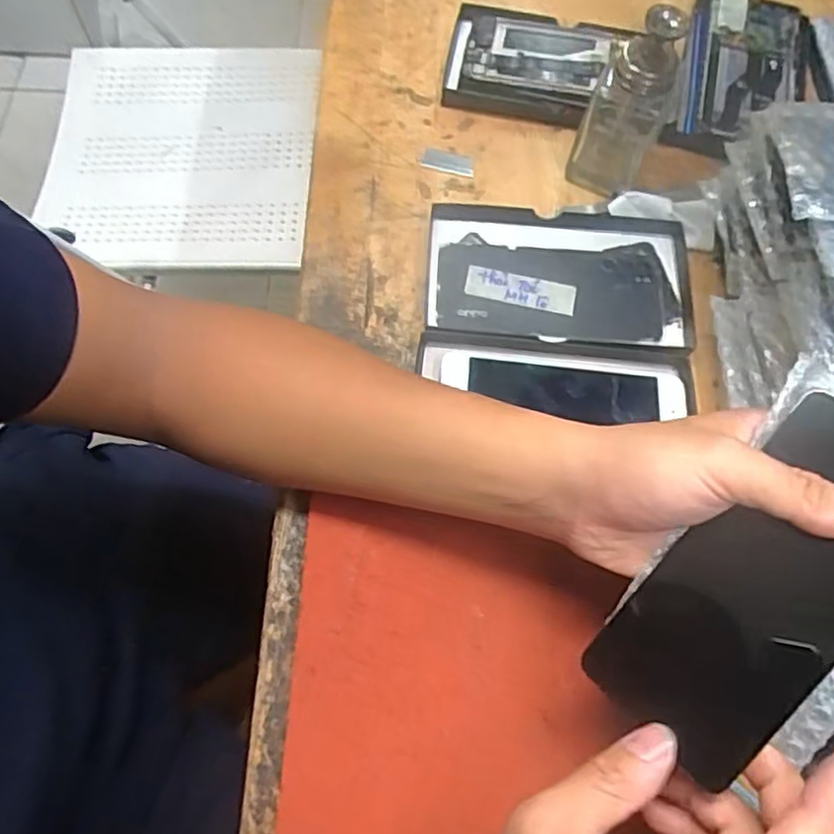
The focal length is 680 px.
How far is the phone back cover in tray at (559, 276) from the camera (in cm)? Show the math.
Edge pixels: (427, 268), (689, 285)
Actual span ≈ 18.2 cm
Span in pixels = sqrt((689 - 427)^2 + (285 - 268)^2) = 263 px
Depth = focal length * actual span / span in pixels = 680 * 18.2 / 263 = 47.1 cm
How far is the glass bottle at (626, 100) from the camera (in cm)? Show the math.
Edge pixels: (670, 4), (595, 193)
Actual span ≈ 13.9 cm
Span in pixels = sqrt((670 - 595)^2 + (193 - 4)^2) = 203 px
Depth = focal length * actual span / span in pixels = 680 * 13.9 / 203 = 46.6 cm
